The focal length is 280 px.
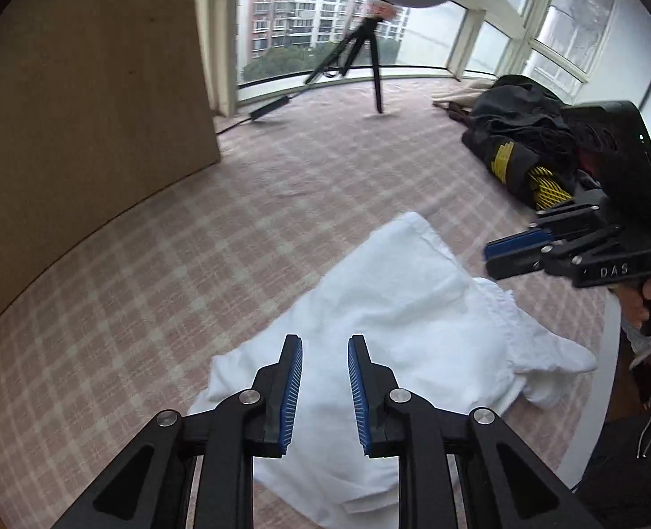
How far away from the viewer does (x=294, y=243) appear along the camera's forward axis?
0.270m

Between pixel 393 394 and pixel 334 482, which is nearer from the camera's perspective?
pixel 393 394

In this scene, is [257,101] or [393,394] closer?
[393,394]

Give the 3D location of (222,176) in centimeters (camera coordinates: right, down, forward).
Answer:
(-12.7, -10.9, 31.1)

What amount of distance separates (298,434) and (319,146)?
0.347m

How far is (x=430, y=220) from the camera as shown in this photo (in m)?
0.312

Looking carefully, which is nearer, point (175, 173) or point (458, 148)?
point (175, 173)

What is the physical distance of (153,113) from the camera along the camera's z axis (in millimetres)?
226

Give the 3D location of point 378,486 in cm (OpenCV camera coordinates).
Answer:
(3.7, 15.4, 14.4)

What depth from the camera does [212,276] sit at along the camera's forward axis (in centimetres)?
24.0

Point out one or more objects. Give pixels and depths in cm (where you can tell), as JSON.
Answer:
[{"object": "black tripod", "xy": [376, 62], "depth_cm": 38.9}, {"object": "windows", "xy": [312, 15]}, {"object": "brown board", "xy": [83, 101]}]

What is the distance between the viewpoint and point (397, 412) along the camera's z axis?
0.068m

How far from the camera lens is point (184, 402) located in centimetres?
17.7

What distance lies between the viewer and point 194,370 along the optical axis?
19.3 cm

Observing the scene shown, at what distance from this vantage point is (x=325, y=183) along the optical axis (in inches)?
12.68

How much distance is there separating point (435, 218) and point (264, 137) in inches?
10.24

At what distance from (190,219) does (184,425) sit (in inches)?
9.91

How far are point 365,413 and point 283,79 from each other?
58.1cm
